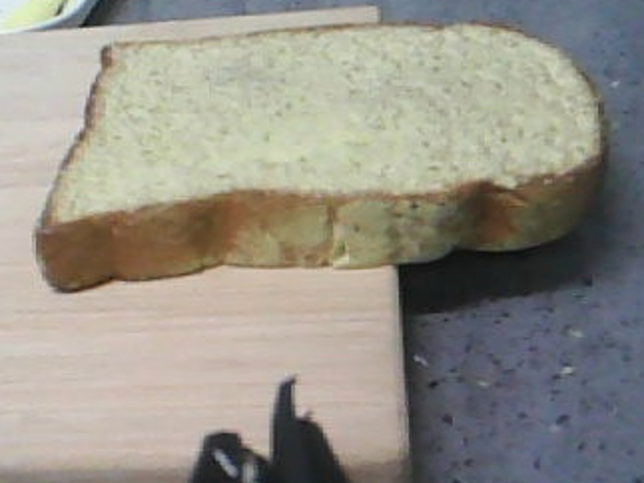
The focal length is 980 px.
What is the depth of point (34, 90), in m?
0.346
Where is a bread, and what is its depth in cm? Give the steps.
Pixel: (323, 142)
Endpoints: (60, 170), (602, 127)
Span in pixels = √((602 − 60)² + (170 − 127)²) = 544 px
Real span ≈ 13.9 cm
Distance = focal length × real span / span in pixels = 980 × 13.9 / 544 = 25.0 cm
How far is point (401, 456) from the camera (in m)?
0.183
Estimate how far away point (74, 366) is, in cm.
21.3
